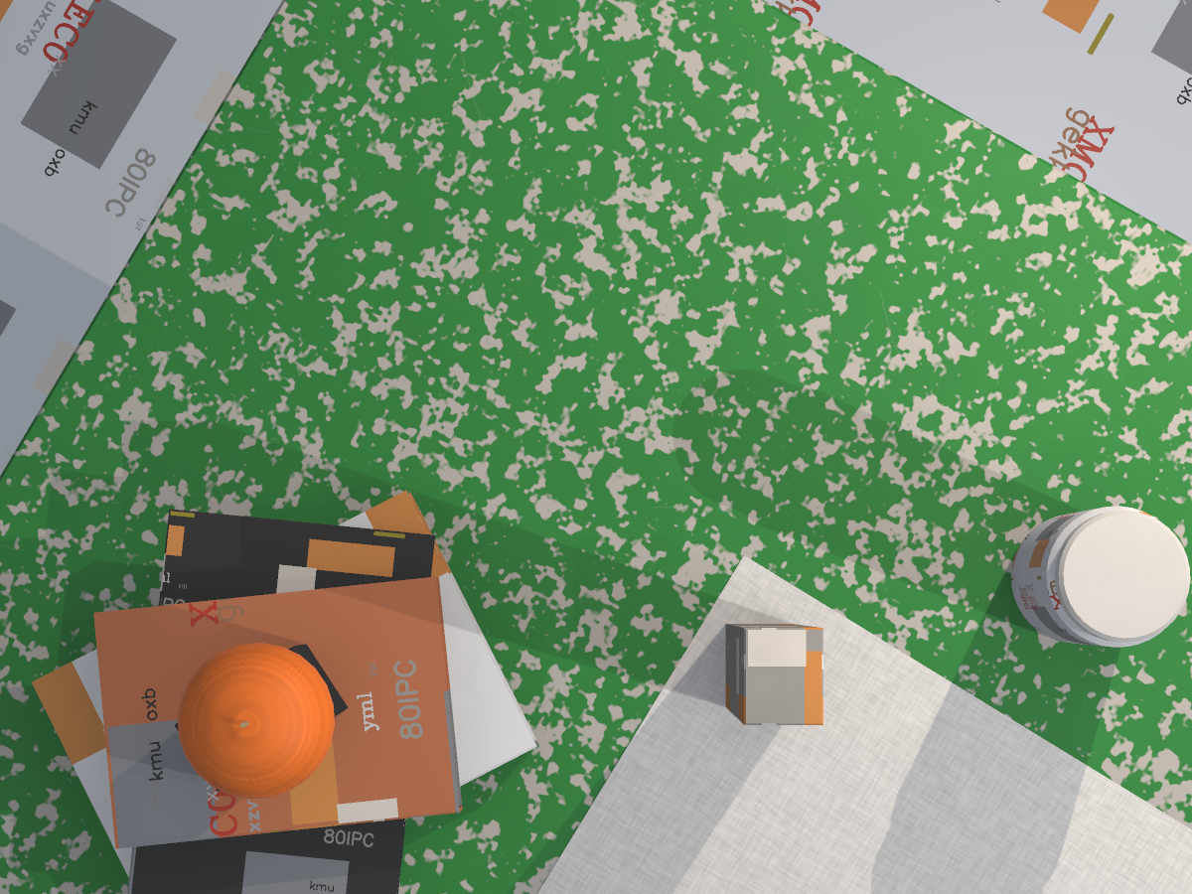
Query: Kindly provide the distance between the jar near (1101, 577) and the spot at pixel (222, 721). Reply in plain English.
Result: Straight-line distance, the jar near (1101, 577) to the spot at pixel (222, 721): 1.4 feet.
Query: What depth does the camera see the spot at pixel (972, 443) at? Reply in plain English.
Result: The camera is separated from the spot at pixel (972, 443) by 4.4 feet.
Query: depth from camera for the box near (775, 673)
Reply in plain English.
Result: The camera is separated from the box near (775, 673) by 3.8 feet.
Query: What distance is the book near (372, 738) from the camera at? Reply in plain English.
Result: Along the camera's viewing axis, the book near (372, 738) is 4.2 feet out.
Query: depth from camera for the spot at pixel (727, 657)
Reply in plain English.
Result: The range from the camera to the spot at pixel (727, 657) is 4.4 feet.
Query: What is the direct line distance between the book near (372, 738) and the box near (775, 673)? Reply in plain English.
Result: A string stretched from the book near (372, 738) to the box near (775, 673) would measure 0.8 feet.
